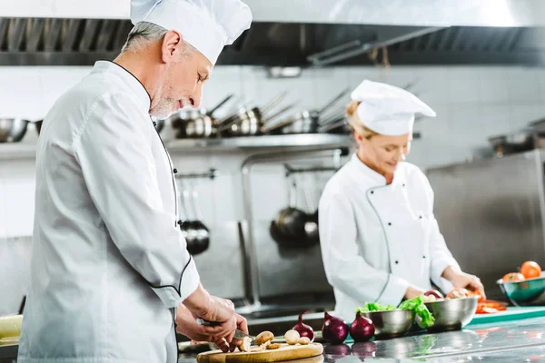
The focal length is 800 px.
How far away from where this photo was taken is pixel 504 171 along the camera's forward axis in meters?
4.52

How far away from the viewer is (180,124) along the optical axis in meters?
4.32

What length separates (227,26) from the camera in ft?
6.63

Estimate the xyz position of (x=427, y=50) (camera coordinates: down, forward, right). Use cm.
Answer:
(-76, 462, 89)

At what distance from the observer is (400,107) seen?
10.0 ft

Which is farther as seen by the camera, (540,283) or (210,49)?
(540,283)

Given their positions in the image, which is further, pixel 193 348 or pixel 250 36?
pixel 250 36

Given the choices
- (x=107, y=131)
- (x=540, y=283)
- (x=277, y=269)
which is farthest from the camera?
(x=277, y=269)

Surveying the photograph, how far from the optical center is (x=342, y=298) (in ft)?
10.1

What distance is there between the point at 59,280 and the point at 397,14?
1973mm

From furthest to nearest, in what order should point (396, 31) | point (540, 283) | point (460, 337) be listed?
1. point (396, 31)
2. point (540, 283)
3. point (460, 337)

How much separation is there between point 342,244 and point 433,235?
0.51 meters

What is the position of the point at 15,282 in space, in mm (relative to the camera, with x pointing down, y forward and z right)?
(537, 4250, -1360)

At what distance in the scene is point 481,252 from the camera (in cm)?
480

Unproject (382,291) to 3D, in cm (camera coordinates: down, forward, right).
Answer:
(39, 281, 39)

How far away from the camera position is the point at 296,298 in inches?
187

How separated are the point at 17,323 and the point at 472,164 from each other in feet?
10.3

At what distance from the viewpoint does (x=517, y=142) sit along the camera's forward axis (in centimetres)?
473

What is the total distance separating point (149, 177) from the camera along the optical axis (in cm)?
166

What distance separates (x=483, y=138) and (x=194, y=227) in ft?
6.97

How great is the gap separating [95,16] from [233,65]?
1433mm

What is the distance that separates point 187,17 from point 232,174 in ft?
9.32

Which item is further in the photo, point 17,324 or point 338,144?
point 338,144
